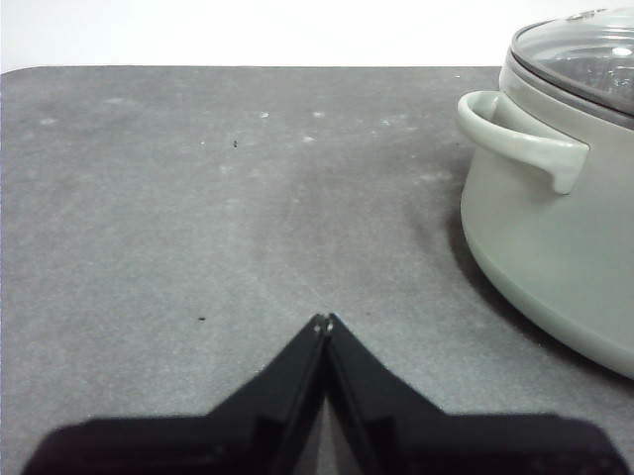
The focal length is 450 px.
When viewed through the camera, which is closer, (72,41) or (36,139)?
(36,139)

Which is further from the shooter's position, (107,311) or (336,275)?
(336,275)

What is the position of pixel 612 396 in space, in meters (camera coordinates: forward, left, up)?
(0.229, -0.146, -0.081)

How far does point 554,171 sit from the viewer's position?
0.650 feet

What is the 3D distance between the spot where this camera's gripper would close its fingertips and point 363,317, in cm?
14.1

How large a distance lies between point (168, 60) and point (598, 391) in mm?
690

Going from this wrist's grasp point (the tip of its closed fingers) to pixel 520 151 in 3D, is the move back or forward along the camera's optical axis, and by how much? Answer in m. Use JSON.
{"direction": "forward", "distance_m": 0.063}

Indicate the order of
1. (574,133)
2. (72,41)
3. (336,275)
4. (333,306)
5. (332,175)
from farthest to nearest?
(72,41)
(332,175)
(336,275)
(333,306)
(574,133)

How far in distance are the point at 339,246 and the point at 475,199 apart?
0.100m

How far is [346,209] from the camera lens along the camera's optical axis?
14.52 inches

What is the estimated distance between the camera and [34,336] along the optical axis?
0.251 m

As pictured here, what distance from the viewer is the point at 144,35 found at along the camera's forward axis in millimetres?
667

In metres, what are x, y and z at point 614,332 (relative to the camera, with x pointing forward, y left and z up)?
(0.208, -0.134, -0.044)

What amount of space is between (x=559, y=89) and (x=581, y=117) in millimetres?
20

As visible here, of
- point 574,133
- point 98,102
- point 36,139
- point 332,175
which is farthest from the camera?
point 98,102

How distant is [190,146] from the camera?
1.499 ft

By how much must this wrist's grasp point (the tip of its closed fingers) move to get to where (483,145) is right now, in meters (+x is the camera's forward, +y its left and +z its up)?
(0.078, -0.074, 0.070)

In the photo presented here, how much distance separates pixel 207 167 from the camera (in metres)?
0.421

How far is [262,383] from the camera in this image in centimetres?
8.9

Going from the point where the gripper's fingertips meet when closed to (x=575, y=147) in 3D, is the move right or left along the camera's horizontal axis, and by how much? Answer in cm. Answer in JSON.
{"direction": "right", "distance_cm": 10.6}

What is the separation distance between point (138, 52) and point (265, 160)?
389mm

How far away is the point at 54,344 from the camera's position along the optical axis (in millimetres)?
247

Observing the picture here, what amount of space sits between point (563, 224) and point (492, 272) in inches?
2.44

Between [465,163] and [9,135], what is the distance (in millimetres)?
468

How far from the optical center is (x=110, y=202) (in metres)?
0.366

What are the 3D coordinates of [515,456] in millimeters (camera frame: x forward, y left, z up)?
(52, -22, -25)

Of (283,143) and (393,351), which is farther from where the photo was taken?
(283,143)
